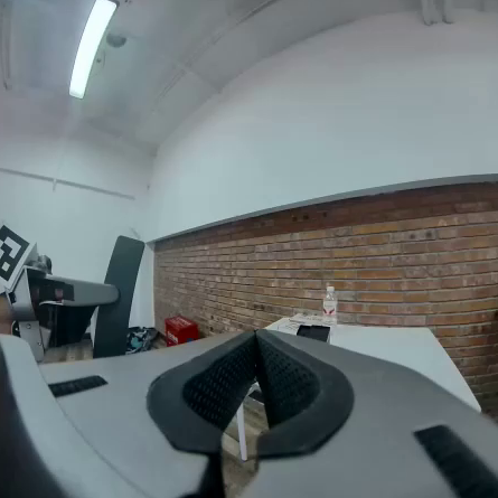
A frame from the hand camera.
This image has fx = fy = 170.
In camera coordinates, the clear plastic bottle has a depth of 0.71 m.
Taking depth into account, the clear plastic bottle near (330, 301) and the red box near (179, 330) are 1.30 m apart.
